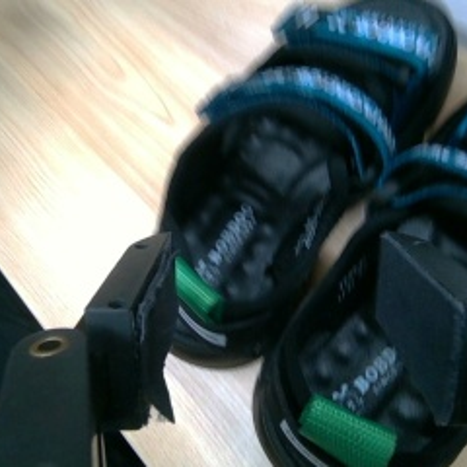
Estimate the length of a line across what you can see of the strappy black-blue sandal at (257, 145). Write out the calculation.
Actual span ~ 6.1 cm
Endpoints: (205, 108), (345, 209)
Span in the image = sqrt((345 - 205)**2 + (209 - 108)**2) = 173 px
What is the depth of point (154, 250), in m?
0.09
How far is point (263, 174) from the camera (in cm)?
18.9
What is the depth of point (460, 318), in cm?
6.9
